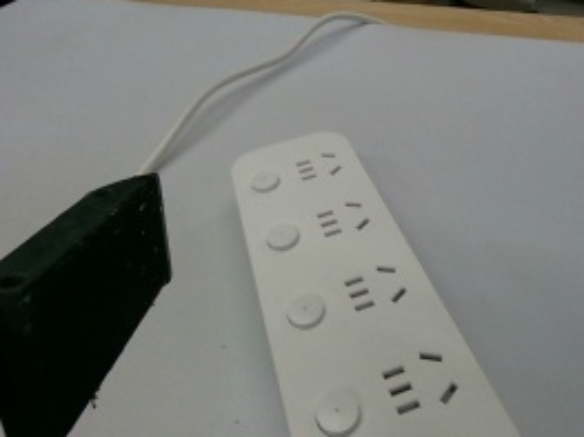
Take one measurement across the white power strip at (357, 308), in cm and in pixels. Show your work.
True size ≈ 6.7 cm
Endpoints: (273, 357), (423, 271)
Size in the image = √((423 - 273)² + (357 - 271)²) = 173 px
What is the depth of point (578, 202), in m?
0.26
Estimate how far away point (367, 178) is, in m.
0.24
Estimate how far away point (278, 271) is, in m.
0.20
